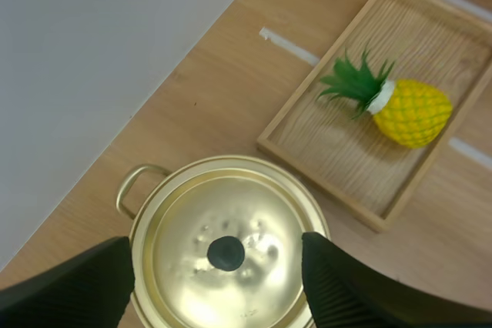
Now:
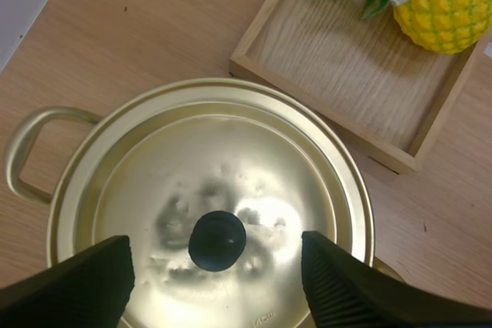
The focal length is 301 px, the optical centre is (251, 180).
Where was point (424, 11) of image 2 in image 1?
[389, 119]
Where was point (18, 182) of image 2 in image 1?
[121, 205]
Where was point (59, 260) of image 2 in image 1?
[133, 253]
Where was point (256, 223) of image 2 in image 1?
[252, 247]
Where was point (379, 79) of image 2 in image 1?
[364, 161]
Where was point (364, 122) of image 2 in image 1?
[350, 190]
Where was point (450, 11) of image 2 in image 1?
[405, 122]
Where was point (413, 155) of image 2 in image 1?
[384, 218]
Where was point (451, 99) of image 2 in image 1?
[417, 180]
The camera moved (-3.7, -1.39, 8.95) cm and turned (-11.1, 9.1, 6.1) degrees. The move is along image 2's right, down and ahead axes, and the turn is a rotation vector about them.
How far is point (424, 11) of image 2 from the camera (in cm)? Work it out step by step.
In image 1: (389, 119)
Lens distortion: small
Without the rotation = (389, 119) rotated by (11.1, -9.1, -6.1) degrees = (331, 48)
Shift in x = 331 - 424 = -93 px
Pixels from centre = 331 - 251 = 80 px
Depth = (focal length · move right - pixels from centre · move ahead) / shift = (301 · (-3.7) - 80 · 8.95) / (-93) = (-1113.7 - 716) / (-93) = -1829.7 / (-93) = 19.7 cm
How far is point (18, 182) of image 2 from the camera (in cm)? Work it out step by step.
In image 1: (121, 205)
Lens distortion: small
Without the rotation = (121, 205) rotated by (11.1, -9.1, -6.1) degrees = (60, 164)
Shift in x = 60 - 18 = 42 px
Pixels from centre = 60 - 251 = -191 px
Depth = (focal length · move right - pixels from centre · move ahead) / shift = (301 · (-3.7) - (-191) · 8.95) / 42 = (-1113.7 - (-1709.45)) / 42 = 595.75 / 42 = 14.2 cm
